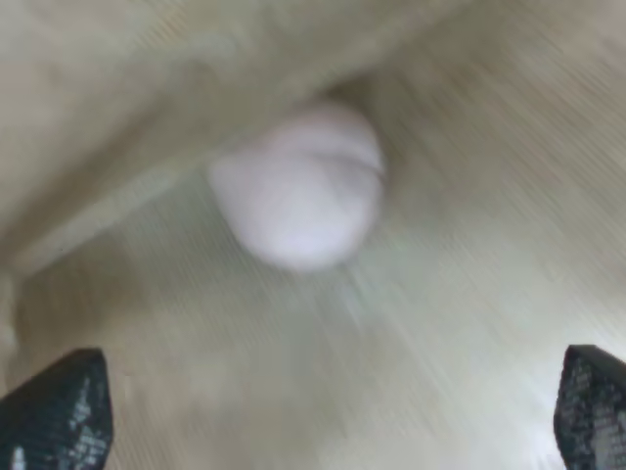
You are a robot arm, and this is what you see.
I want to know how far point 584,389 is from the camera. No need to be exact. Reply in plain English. The camera sees point 584,389 at a depth of 107 mm.
